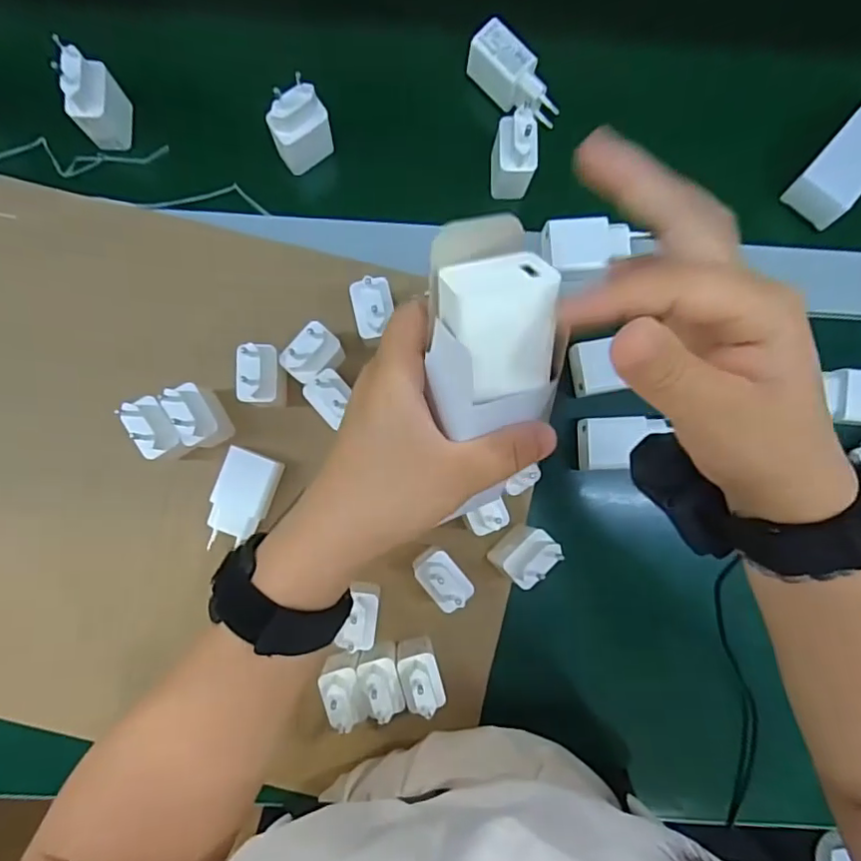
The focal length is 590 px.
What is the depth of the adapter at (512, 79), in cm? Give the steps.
Edge pixels: (470, 42), (552, 125)
Actual size ~ 8.8 cm
Size in the image = sqrt((552 - 470)**2 + (125 - 42)**2) = 117 px
Depth = focal length * actual size / size in the image = 590 * 8.8 / 117 = 44.4 cm
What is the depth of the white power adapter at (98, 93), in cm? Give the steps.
Edge pixels: (53, 37), (132, 142)
Actual size ~ 9.5 cm
Size in the image = sqrt((132 - 53)**2 + (142 - 37)**2) = 131 px
Depth = focal length * actual size / size in the image = 590 * 9.5 / 131 = 42.8 cm
